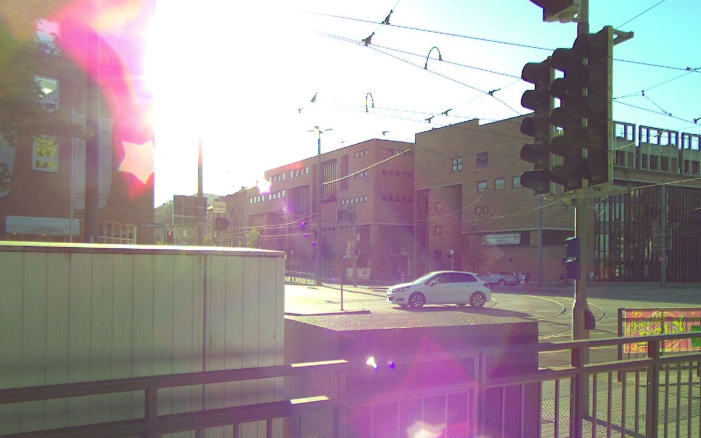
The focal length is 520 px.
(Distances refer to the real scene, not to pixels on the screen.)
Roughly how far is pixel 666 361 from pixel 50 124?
46.2 feet

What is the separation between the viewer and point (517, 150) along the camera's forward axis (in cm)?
551

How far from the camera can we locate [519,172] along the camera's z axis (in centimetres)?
553

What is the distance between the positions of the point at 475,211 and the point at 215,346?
210 ft

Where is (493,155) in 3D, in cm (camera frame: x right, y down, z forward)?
(1853, -786, 6904)

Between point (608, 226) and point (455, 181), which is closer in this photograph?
point (608, 226)

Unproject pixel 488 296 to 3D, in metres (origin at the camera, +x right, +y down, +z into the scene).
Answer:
(5.66, 3.08, 21.37)

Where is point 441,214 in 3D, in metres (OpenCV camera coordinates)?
(12.89, -0.50, 74.67)

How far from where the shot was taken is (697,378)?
23.3ft

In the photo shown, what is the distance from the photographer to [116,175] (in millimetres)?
26475

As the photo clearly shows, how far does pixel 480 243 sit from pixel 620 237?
731 inches

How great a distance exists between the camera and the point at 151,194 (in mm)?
27295

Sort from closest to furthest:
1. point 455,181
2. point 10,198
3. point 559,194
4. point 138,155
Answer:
point 559,194
point 10,198
point 138,155
point 455,181

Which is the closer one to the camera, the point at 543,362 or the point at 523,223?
the point at 543,362

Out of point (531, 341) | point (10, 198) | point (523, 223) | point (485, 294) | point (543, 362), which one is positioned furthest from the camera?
point (523, 223)

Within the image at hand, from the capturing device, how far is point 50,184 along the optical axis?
24.8m

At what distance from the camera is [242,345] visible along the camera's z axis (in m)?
9.58

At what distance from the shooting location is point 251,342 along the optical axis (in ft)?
32.5

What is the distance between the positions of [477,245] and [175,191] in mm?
42097

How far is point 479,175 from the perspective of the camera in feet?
230

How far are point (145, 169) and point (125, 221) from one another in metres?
3.42

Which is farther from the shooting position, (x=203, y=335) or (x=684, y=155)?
(x=684, y=155)

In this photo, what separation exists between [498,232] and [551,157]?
6445cm
